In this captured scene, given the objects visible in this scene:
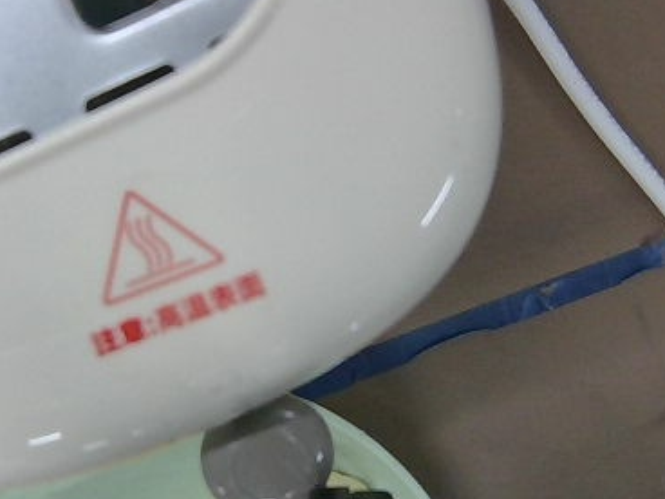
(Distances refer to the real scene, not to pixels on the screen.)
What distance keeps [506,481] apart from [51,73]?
23.2cm

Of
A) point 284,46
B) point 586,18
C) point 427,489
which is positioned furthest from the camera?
point 427,489

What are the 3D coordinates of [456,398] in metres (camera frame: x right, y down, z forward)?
(0.042, 0.051, 0.289)

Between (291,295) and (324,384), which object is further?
(324,384)

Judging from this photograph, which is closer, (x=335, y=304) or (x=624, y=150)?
(x=335, y=304)

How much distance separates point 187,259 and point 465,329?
0.18 meters

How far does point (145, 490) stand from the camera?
279mm

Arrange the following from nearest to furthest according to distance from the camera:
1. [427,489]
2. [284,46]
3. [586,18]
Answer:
1. [284,46]
2. [586,18]
3. [427,489]

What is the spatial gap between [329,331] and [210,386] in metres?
0.02

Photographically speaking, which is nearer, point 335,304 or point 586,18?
point 335,304

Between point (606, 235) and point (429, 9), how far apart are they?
18.7cm

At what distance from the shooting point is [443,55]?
0.384 feet

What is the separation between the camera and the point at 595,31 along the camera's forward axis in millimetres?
270

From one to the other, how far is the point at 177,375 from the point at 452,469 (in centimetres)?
19.5

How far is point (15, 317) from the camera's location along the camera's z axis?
116 millimetres

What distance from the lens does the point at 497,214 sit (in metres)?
0.28

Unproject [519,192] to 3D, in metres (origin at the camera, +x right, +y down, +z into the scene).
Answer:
(0.062, -0.019, 0.278)

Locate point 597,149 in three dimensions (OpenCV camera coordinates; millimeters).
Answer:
(87, -33, 277)

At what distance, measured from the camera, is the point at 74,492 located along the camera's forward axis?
277mm

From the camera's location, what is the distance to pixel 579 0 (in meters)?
0.27

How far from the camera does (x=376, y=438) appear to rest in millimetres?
290

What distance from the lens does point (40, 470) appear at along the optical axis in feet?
0.41

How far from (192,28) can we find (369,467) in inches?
7.54
